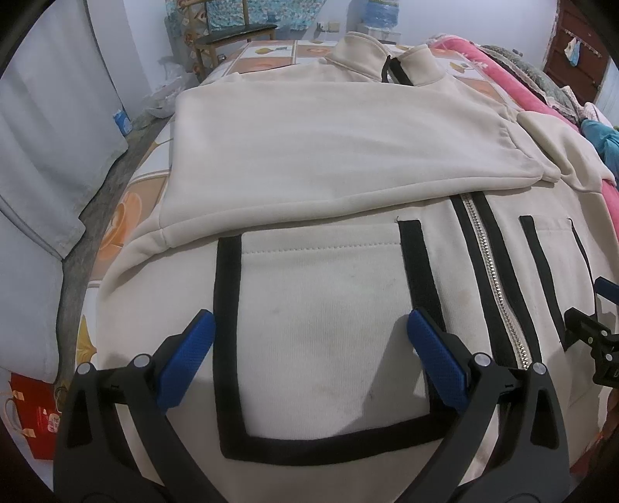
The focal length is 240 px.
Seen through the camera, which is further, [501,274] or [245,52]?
[245,52]

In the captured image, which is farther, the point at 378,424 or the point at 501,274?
the point at 501,274

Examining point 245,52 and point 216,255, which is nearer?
point 216,255

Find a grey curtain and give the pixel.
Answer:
(42,163)

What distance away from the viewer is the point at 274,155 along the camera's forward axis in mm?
164

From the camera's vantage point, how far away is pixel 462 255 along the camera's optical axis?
125 millimetres

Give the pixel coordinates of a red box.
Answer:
(35, 417)

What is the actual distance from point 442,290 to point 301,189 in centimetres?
10.4

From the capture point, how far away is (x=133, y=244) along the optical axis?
0.11 meters

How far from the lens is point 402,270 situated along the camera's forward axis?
0.405 feet

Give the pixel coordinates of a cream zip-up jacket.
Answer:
(329, 163)

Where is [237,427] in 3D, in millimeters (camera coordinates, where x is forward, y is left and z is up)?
(84, 35, -86)

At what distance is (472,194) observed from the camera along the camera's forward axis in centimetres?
15.2

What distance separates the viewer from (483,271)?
12.2 cm

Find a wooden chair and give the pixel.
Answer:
(228, 35)

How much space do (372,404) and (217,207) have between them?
0.444 ft

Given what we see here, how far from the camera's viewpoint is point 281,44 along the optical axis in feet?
1.16

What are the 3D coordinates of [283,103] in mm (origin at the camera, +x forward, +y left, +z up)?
(192, 26, 133)

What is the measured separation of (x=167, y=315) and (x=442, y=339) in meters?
0.14

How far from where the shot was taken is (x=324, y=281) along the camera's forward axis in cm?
12.1

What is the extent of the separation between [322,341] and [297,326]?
1.4cm
